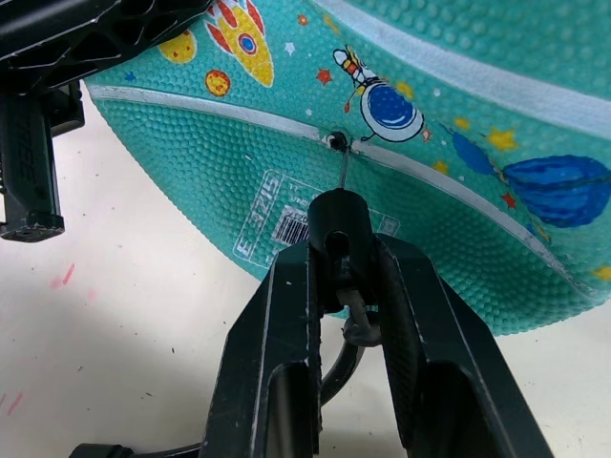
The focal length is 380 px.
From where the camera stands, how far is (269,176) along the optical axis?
12.9cm

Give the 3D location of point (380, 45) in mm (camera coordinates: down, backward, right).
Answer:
(-32, -66, 13)

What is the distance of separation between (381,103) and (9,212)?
0.108m

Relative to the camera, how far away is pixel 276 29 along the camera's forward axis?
0.106 meters

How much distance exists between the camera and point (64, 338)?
0.232 metres

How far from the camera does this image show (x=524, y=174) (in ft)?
0.217

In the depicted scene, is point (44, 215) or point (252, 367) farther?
point (44, 215)

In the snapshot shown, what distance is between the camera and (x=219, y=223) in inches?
5.16

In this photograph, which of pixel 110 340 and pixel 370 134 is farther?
pixel 110 340

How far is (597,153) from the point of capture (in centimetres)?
5.9

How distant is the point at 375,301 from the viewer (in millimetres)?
92

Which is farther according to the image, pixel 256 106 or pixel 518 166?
pixel 256 106

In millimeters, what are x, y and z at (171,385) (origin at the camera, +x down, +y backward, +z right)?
(90, -208, -76)

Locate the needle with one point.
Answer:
(343, 165)

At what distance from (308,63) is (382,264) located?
0.063m

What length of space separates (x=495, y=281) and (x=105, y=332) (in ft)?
0.716

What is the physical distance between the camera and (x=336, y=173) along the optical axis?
0.404 ft

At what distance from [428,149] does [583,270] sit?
4.8 centimetres
